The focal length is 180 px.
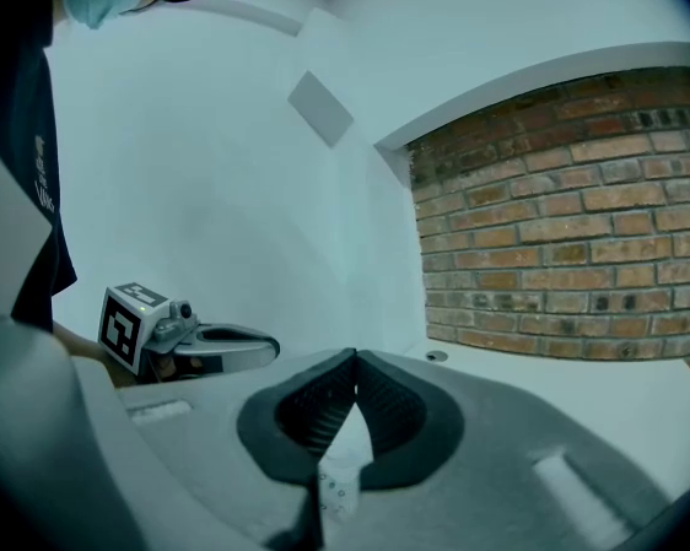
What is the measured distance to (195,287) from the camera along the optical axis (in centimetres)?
37.7

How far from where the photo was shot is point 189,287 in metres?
0.368

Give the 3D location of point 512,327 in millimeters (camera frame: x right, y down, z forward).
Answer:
(456, 151, 398)

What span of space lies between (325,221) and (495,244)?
0.504 metres

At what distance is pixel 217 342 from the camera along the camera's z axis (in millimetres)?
166

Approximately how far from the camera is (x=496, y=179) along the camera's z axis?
373 mm

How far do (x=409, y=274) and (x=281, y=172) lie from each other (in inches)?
20.12

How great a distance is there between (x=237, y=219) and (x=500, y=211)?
693mm

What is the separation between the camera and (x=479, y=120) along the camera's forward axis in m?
0.355

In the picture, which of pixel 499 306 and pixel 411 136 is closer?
pixel 499 306

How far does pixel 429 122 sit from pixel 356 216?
347mm

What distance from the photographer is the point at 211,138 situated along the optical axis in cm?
36.4

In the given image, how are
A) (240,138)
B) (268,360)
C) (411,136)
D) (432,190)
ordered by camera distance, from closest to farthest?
(268,360) → (240,138) → (411,136) → (432,190)

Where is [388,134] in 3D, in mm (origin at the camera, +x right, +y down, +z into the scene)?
(127, -412, 448)

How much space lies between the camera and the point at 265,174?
46.2cm

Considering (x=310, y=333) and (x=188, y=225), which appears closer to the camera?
(x=188, y=225)

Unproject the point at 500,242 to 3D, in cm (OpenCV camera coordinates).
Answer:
(41.4, -8.2, 40.1)

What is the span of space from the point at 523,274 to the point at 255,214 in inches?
28.49

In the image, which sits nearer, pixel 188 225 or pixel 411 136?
pixel 188 225

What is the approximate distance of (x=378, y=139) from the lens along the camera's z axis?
47.8 centimetres

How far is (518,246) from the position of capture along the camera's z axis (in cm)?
36.5

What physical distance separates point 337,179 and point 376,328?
19.64 inches

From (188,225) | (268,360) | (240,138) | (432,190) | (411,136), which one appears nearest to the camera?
(268,360)
